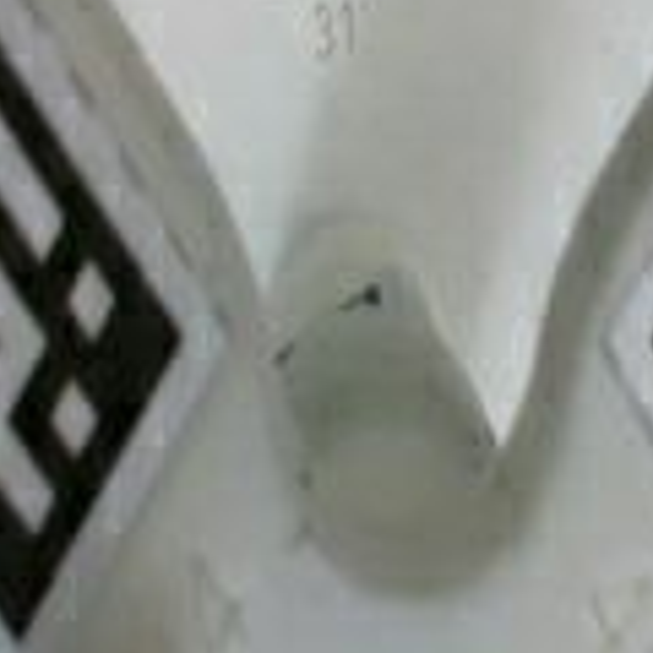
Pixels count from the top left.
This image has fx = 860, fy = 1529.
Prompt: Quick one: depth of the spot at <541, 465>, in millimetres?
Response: Approximately 67 millimetres.

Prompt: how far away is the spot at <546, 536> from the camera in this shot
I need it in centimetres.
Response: Approximately 6.8 centimetres.

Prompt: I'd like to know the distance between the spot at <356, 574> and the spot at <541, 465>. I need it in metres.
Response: Approximately 0.016 metres.

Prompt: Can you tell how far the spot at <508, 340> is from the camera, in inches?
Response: Approximately 7.3 inches.

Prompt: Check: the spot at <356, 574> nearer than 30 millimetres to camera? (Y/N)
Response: N.

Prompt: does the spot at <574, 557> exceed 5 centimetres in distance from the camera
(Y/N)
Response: Y.

